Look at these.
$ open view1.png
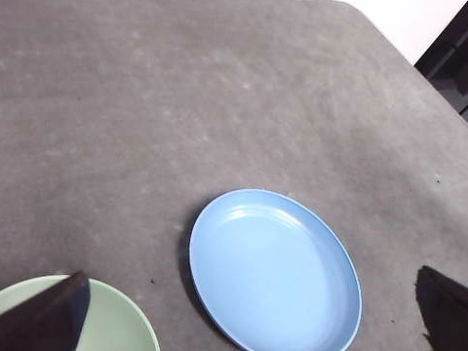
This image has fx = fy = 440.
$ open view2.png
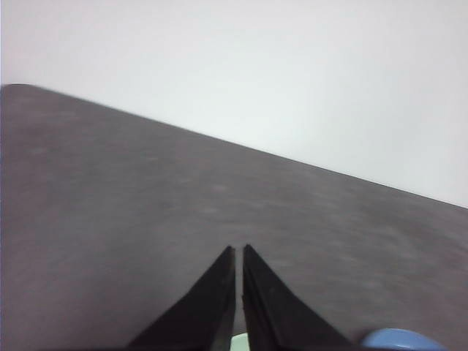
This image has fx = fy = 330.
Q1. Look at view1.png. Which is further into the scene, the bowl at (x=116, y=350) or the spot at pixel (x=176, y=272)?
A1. the spot at pixel (x=176, y=272)

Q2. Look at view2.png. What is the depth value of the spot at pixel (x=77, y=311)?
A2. 0.347 metres

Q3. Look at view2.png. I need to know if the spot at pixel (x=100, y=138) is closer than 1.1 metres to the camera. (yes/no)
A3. yes

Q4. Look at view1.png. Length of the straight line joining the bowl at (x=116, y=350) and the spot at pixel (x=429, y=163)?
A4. 0.640 metres

